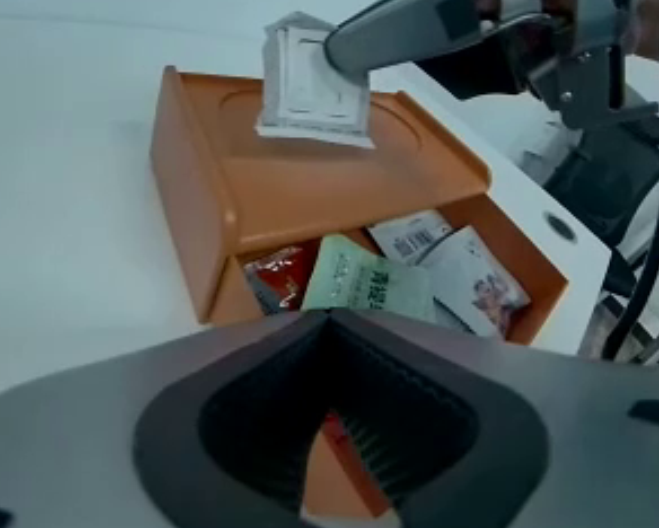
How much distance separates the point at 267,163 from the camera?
0.597ft

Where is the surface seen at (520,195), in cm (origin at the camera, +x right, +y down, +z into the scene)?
(29.5, -9.1, 48.3)

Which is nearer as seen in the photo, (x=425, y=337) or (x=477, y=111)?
(x=425, y=337)

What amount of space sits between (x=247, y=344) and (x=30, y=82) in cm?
33.0

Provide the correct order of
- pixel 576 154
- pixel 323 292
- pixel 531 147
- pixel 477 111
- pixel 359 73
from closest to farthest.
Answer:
pixel 359 73 < pixel 323 292 < pixel 477 111 < pixel 576 154 < pixel 531 147

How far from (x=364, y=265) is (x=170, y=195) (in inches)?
5.33

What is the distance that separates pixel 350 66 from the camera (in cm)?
14.2

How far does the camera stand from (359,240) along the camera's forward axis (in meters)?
0.270

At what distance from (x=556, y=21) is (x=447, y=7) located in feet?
0.161

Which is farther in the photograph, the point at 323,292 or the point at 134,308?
the point at 323,292

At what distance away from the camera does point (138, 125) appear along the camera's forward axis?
0.841ft

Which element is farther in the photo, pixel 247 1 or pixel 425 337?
pixel 247 1

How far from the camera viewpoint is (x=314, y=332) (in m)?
0.110

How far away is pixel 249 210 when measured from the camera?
15.7 centimetres

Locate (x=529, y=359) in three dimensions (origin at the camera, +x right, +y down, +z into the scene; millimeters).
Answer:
(45, 24, 75)

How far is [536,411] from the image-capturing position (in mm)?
58

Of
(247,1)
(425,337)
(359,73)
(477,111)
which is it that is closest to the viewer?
(425,337)

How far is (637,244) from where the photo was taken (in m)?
1.745

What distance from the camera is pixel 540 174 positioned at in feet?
6.222

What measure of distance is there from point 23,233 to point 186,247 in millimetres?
102

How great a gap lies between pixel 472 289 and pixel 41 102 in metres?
0.383

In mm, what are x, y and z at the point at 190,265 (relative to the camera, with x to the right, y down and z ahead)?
(-77, 3, 187)

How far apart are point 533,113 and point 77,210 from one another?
1992 mm
